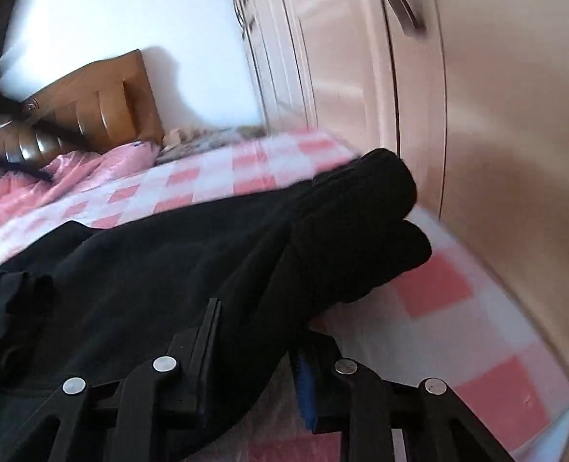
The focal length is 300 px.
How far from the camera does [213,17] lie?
1.426 meters

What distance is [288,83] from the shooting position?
831mm

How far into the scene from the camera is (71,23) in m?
1.193

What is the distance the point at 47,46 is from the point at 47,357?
86.54 inches

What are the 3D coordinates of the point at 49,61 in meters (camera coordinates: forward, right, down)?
(1.268, -1.521, -1.163)

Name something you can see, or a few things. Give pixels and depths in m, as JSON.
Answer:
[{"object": "pants", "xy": [153, 264], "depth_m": 0.219}]

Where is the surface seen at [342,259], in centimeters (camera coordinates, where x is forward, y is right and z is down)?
(12.3, 2.5, 1.2)

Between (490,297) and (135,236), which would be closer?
(490,297)

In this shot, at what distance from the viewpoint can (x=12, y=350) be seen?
0.138m

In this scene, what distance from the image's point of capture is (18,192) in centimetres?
102.1

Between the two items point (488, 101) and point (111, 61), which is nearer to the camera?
point (488, 101)

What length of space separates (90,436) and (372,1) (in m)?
0.417

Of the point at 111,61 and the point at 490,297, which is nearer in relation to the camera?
the point at 490,297

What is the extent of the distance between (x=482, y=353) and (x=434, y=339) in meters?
0.033

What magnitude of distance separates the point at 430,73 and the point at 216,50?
1.712m

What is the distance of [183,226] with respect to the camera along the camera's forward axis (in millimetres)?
255

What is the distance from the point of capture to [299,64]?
0.669m

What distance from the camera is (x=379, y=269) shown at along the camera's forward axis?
0.132 meters
